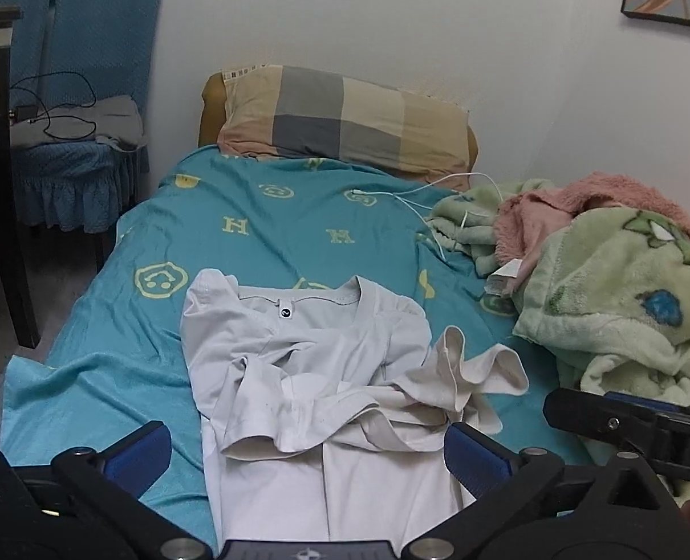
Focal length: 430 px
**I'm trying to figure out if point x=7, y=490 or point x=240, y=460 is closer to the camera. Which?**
point x=7, y=490

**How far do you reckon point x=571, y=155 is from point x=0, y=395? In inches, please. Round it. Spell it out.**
sixty-four inches

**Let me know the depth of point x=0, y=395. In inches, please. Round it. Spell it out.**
twenty-six inches

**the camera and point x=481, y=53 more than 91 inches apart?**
nope

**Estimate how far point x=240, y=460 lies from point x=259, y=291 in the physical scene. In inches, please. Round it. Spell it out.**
ten inches

